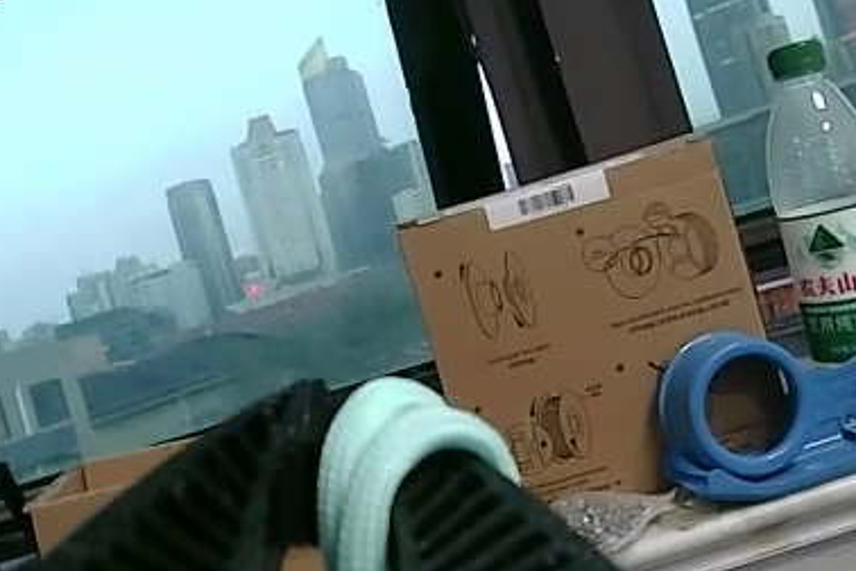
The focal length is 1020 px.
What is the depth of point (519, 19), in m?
0.518
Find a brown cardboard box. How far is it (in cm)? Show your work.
Pixel: (562, 286)
Edges: (444, 382), (752, 288)
Apparent size = sqrt((752 - 444)^2 + (382 - 288)^2) = 322 px
Actual size: about 13.0 cm
Distance from the camera = focal length * actual size / apparent size = 1020 * 13.0 / 322 = 41.2 cm
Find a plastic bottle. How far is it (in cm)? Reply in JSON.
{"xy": [825, 173], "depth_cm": 42.4}
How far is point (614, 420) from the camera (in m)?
0.418
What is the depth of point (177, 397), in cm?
66.9
